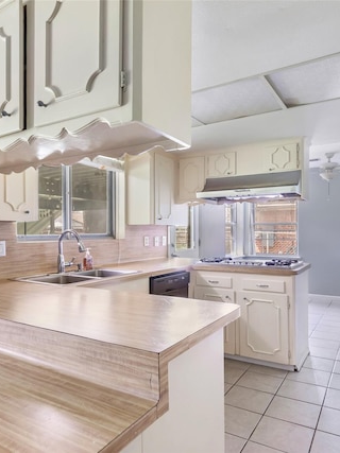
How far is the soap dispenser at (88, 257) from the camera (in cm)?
277.3
